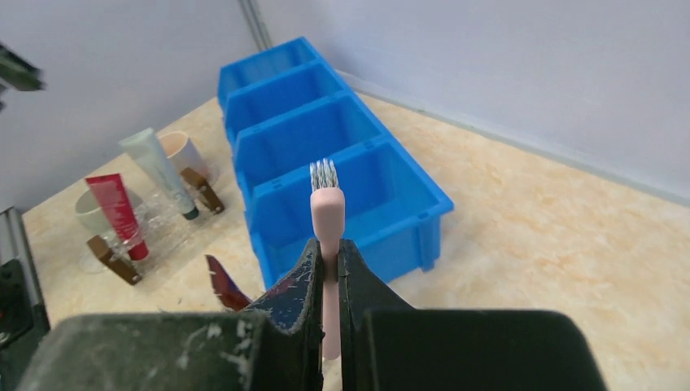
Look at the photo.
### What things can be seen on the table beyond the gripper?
Blue compartment bin, two tubes, cups, small brown items

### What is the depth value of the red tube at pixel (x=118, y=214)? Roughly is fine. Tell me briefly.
Close to 514 mm.

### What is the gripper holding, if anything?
A pink-handled brush with pale bristles

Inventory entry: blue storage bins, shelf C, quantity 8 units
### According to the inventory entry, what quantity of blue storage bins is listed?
The entry lists 8 units of blue storage bins.

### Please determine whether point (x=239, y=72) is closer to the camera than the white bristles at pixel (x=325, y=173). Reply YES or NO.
NO.

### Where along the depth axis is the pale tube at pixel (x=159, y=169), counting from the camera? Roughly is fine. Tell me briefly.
About 530 mm.

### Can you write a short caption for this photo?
A gripper holds up a slim utensil in front of a blue divided bin on a tabletop.

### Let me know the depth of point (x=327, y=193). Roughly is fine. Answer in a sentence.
It's roughly 109 mm from the lens.

